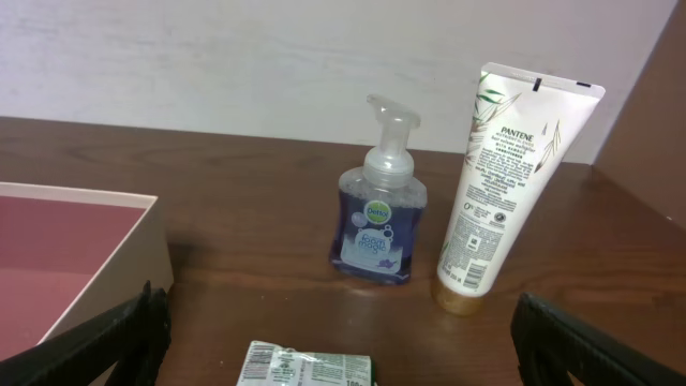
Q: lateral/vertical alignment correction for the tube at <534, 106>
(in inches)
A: Right: 5 inches and up: 1 inch
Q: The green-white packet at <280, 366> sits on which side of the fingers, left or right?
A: Left
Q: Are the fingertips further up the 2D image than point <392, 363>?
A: Yes
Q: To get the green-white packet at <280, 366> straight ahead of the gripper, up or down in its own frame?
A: Down
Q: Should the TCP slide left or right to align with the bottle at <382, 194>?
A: Right
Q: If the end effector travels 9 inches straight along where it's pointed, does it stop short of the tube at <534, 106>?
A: No
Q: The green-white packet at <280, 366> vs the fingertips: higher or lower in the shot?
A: Lower
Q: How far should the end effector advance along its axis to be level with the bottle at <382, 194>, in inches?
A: 7 inches
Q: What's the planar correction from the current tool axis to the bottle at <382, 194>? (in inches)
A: Right: 1 inch and down: 2 inches
